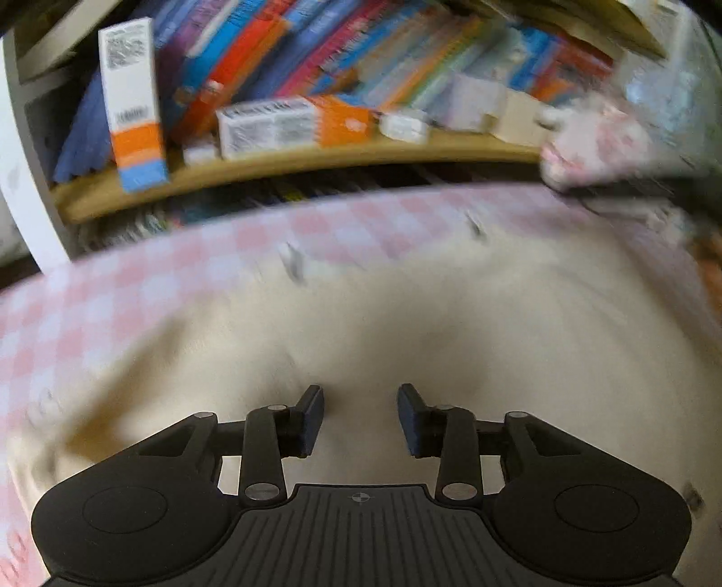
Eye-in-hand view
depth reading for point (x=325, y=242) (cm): 24.0
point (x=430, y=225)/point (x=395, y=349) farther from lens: point (x=430, y=225)
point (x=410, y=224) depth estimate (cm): 26.5
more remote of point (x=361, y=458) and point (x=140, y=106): point (x=140, y=106)
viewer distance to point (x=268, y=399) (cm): 15.7
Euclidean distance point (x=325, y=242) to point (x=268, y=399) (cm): 12.6
